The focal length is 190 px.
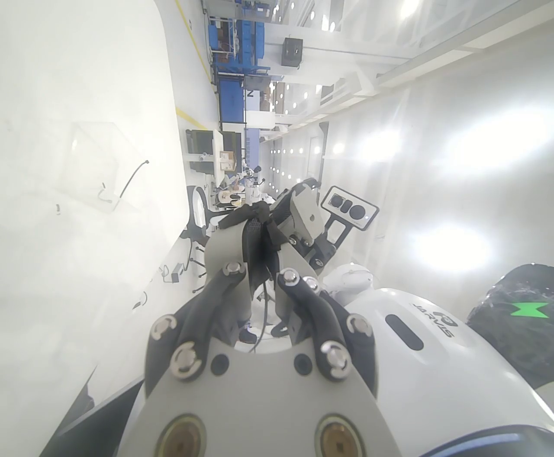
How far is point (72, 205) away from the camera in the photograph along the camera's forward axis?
0.759 ft

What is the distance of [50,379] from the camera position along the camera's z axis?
19.9cm

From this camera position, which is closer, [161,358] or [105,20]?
[161,358]

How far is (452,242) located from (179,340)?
4220 mm

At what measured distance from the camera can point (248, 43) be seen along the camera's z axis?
14.028ft

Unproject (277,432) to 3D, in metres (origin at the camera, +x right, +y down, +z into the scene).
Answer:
(0.003, 0.051, 0.048)

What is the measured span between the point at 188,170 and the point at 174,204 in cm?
249.0

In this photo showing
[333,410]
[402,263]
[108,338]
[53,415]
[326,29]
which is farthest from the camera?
[326,29]

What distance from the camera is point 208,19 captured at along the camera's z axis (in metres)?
3.97

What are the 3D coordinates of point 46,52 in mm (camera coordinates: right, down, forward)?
(-237, -188, 207)

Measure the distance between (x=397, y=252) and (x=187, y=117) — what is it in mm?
4465

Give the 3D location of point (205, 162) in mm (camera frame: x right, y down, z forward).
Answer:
(-743, -785, 2363)

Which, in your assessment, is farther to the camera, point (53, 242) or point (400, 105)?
point (400, 105)

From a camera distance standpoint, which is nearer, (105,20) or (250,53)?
(105,20)

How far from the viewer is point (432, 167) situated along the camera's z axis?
3.29 metres

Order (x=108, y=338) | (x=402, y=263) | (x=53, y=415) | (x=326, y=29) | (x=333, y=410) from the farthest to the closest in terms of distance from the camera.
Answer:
1. (x=326, y=29)
2. (x=402, y=263)
3. (x=108, y=338)
4. (x=53, y=415)
5. (x=333, y=410)

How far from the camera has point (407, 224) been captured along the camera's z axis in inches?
144.30

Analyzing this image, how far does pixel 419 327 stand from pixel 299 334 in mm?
370

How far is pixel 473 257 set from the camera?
2828 mm

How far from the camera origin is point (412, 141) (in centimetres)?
358.7

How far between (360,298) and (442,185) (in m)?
3.90

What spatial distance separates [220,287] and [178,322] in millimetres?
20

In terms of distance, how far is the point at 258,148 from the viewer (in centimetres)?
604.3
